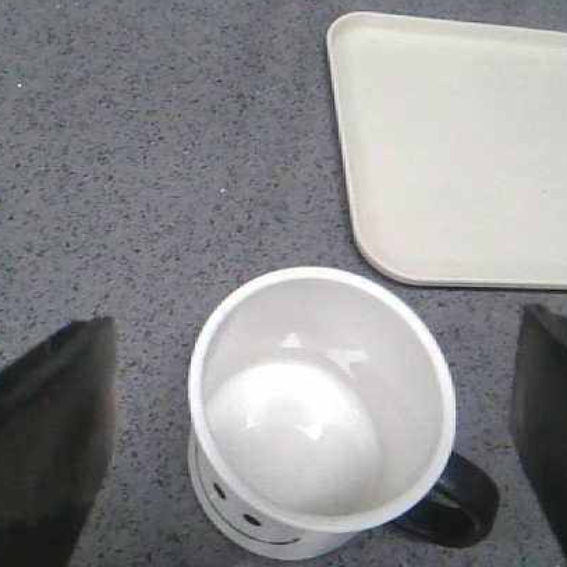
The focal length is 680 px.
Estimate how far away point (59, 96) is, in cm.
39.6
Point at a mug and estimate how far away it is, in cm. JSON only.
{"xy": [323, 399], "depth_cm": 32.3}
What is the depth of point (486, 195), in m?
0.421
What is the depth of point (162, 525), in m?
0.283
